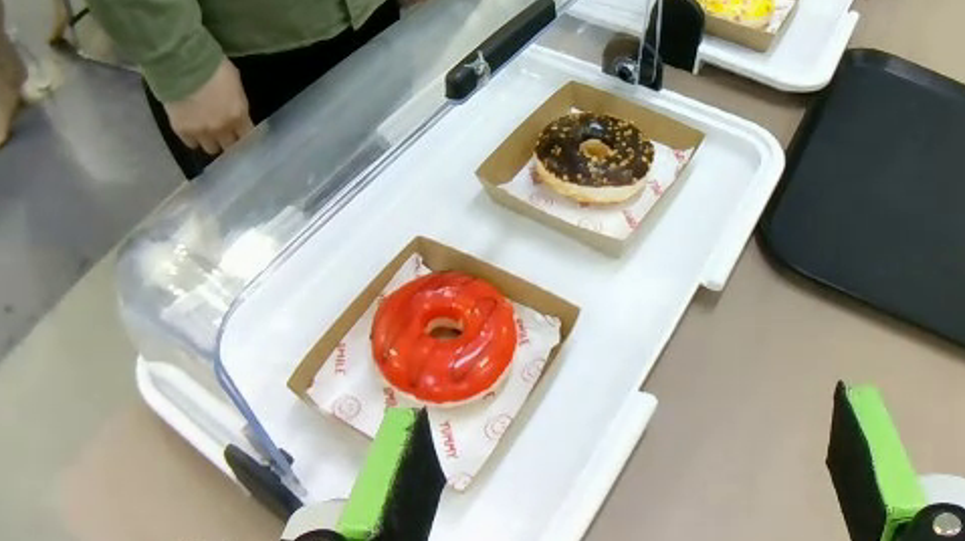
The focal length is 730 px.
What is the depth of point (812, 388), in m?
0.47
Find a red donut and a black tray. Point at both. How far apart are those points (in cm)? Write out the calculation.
Red donut: at (453, 368), depth ≈ 42.0 cm
Black tray: at (915, 196), depth ≈ 59.9 cm
Difference across the image ≈ 38.5 cm
Depth difference = 59.9 − 42.0 = 17.9 cm
Distance = √(difference across the image² + depth difference²) = √(38.5² + 17.9²) = 42.5 cm
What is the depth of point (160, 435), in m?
0.41
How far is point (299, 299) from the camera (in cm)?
48.6
